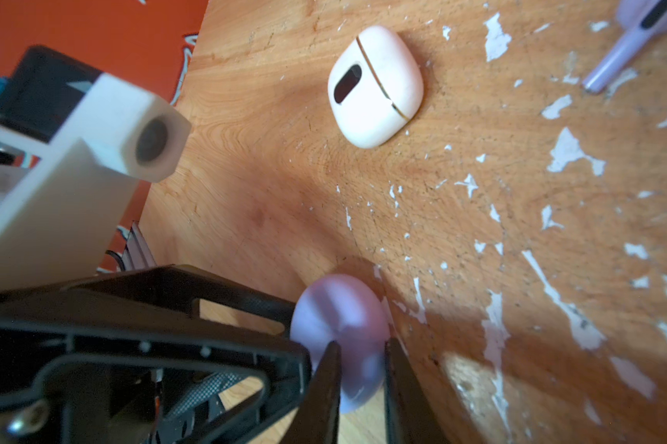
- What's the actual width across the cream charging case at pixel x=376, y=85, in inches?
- 1.7 inches wide.
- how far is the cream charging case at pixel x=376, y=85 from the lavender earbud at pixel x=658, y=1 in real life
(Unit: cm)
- Best guess: 8.4 centimetres.
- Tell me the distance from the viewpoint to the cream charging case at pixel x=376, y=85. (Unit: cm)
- Looks like 11.3 centimetres.
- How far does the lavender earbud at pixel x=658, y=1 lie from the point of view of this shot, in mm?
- It's about 68 millimetres away.
